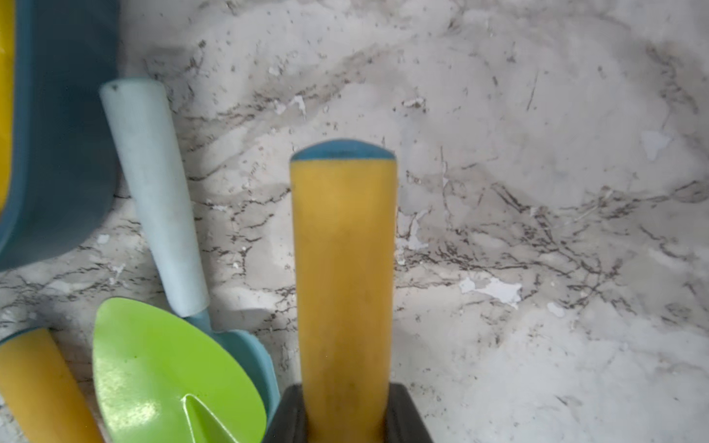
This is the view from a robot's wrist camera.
The pale blue trowel seen at (155,194) has a depth from the camera of 14 centimetres.
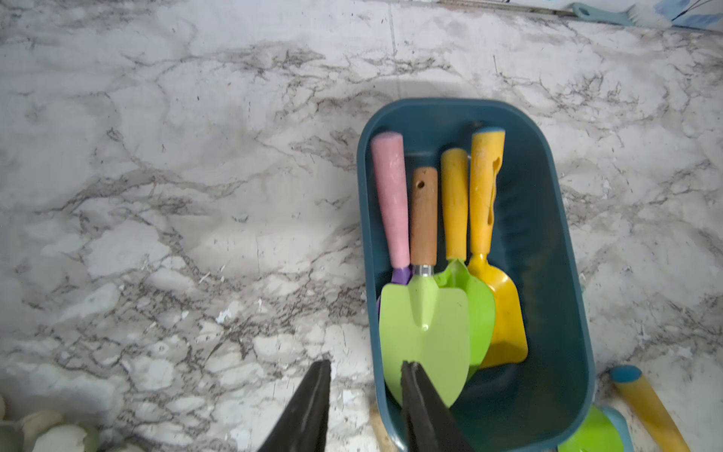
Point (133,358) has a depth from the camera of 20 centimetres.
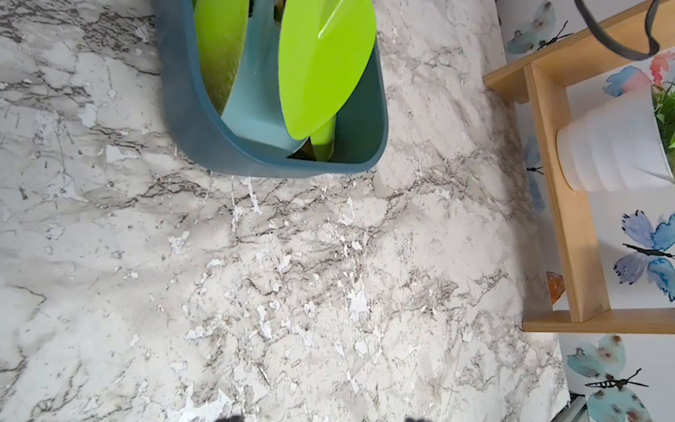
The shovel seen at (326,39) has a depth from the camera of 26 centimetres.
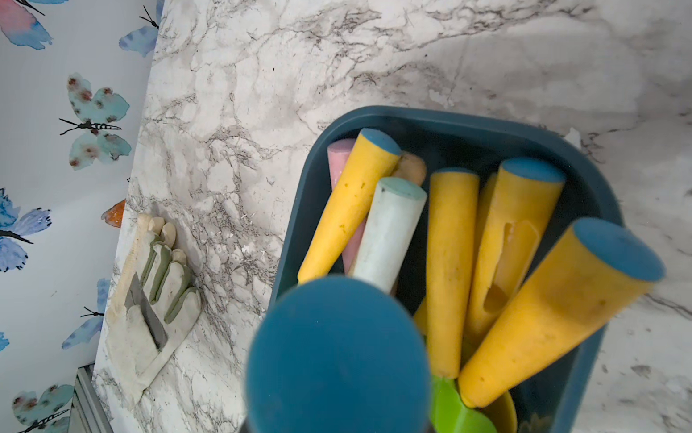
Point (39,106) has a depth from the camera of 43 centimetres.
